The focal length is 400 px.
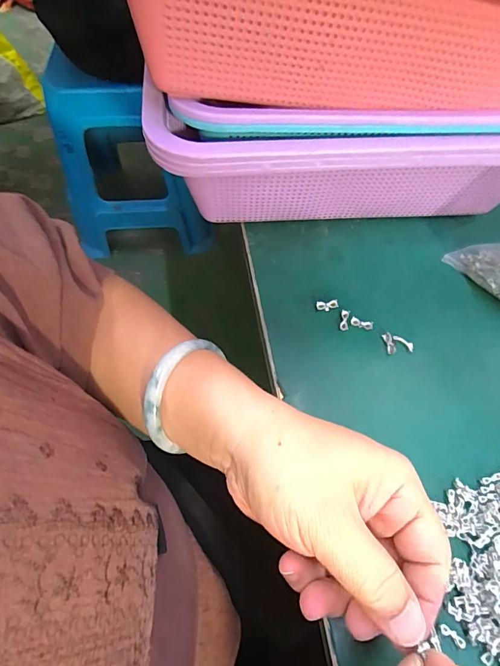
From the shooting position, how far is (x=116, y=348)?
240 millimetres

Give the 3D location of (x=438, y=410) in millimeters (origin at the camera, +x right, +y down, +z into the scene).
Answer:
(120, 49, 253)

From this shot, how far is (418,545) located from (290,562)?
5.5 centimetres

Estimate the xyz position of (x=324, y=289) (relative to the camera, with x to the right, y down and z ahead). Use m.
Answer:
(0.056, -0.033, 0.295)

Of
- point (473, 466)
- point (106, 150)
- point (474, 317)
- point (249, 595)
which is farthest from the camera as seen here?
point (106, 150)

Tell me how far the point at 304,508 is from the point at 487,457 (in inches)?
5.71

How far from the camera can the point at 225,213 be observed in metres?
0.303

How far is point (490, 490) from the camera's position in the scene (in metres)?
0.224

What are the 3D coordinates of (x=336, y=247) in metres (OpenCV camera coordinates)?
(0.069, -0.068, 0.317)

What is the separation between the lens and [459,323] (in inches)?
11.28

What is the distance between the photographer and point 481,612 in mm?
196

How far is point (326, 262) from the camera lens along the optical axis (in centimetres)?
30.8

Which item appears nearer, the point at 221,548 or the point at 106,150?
the point at 221,548

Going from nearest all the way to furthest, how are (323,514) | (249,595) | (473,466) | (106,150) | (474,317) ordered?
(323,514) → (473,466) → (474,317) → (249,595) → (106,150)

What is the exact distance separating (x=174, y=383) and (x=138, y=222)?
98.8 cm

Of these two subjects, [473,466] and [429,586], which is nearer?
[429,586]

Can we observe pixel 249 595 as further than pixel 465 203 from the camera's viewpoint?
Yes

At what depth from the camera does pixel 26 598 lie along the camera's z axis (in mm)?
142

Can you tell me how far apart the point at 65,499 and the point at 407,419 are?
7.66 inches

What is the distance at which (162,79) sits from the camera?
0.216 meters

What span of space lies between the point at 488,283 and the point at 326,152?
15.6 centimetres

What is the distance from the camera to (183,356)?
22.3cm

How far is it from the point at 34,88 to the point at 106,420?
165.9 cm
